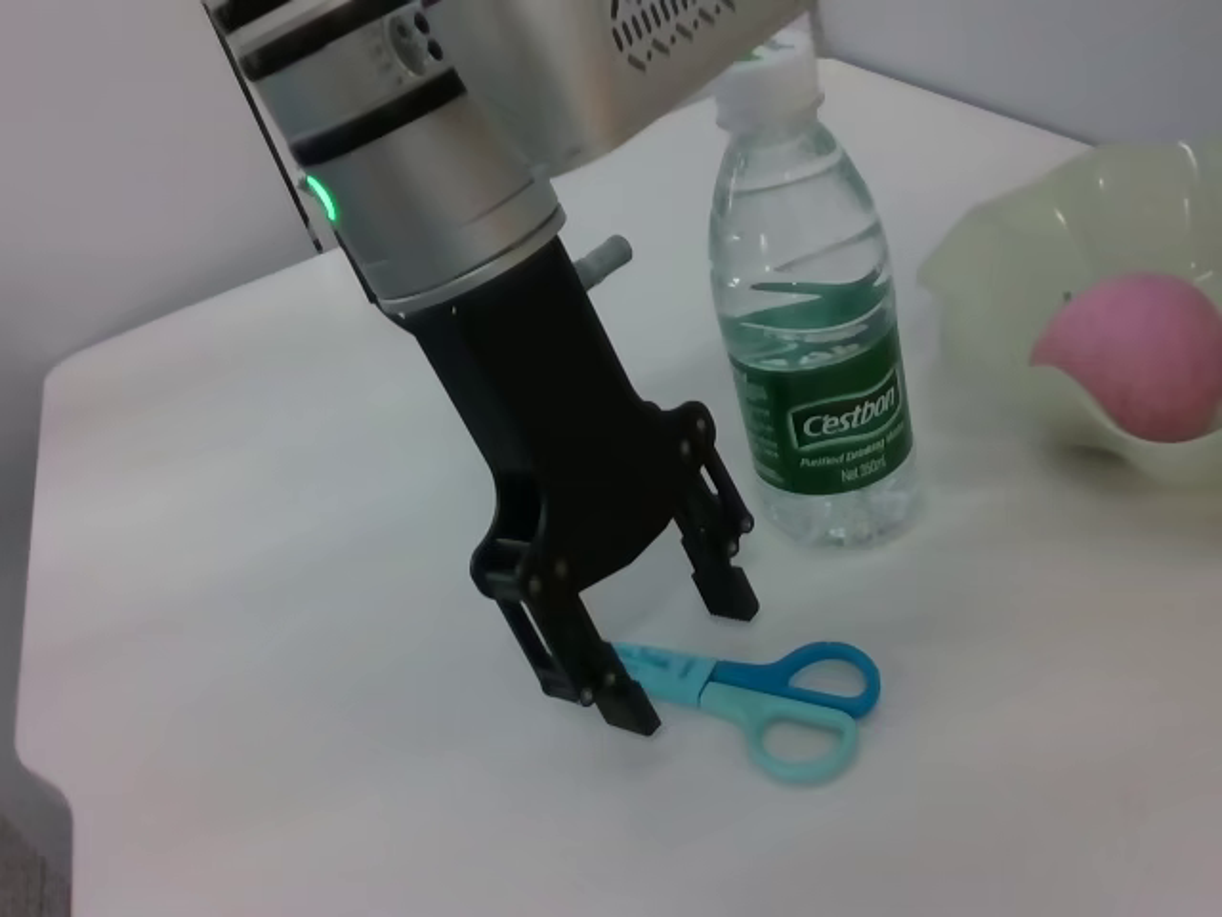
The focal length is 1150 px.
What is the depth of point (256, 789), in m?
0.40
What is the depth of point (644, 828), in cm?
34.9
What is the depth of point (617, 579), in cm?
44.5
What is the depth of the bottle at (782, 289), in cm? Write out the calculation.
Actual size ≈ 5.8 cm
Opposite edges: (712, 299), (890, 274)
Size in the image = √((890 - 712)² + (299 - 274)²) = 180 px
Depth = focal length × actual size / size in the image = 1150 × 5.8 / 180 = 37.1 cm
